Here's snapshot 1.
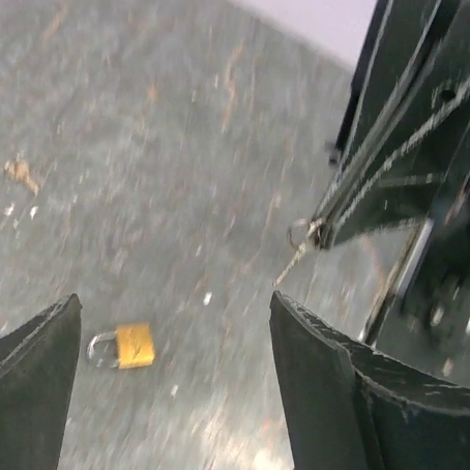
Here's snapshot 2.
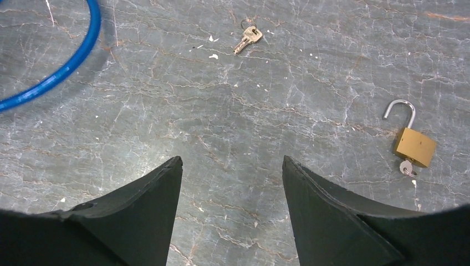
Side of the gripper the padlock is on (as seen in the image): right
